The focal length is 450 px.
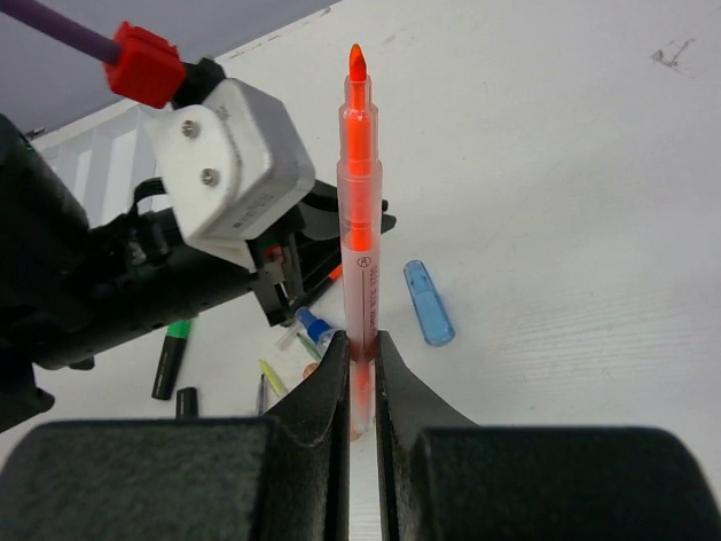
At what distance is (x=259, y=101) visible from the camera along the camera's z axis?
15.0 cm

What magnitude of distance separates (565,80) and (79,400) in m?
0.68

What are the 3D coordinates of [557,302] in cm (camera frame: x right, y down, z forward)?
(16.7, 2.7, 37.7)

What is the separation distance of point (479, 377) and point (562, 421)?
0.07 metres

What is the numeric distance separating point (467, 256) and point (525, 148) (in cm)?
12.1

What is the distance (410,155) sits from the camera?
1.601 feet

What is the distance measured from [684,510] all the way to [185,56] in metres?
0.85

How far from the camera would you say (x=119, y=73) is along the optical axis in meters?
0.14

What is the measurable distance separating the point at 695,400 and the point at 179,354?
19.65 inches

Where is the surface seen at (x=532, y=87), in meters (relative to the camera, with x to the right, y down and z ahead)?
(0.174, -0.185, 0.452)

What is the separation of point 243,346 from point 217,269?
302 mm

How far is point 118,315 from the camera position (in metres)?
0.21

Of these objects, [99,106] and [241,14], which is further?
[99,106]

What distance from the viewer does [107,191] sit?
0.69m

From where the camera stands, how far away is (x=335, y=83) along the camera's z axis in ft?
1.87

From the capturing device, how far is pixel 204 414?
491 mm

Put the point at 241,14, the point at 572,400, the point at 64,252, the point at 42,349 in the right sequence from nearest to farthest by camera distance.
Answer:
the point at 64,252
the point at 42,349
the point at 572,400
the point at 241,14

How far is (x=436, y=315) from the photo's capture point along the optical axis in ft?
1.32

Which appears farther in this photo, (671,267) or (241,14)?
(241,14)

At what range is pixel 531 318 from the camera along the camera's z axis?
0.38 meters

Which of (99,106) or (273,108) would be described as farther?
(99,106)

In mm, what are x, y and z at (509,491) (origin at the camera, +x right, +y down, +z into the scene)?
(10, 15, 30)

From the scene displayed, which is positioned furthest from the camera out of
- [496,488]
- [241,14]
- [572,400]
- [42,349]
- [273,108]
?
[241,14]
